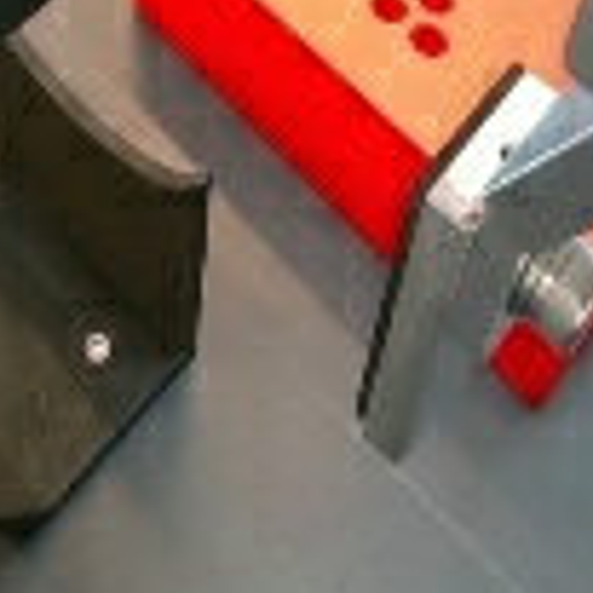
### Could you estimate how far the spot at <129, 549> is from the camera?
30.2cm

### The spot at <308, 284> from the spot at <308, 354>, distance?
2.5cm

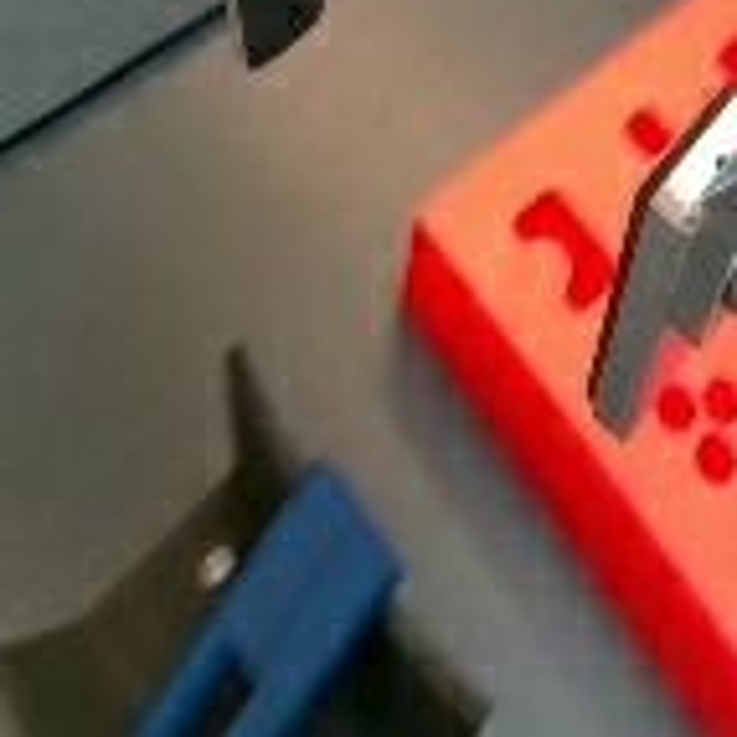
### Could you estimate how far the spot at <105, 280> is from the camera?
35.9cm

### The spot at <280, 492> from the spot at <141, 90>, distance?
20.2cm

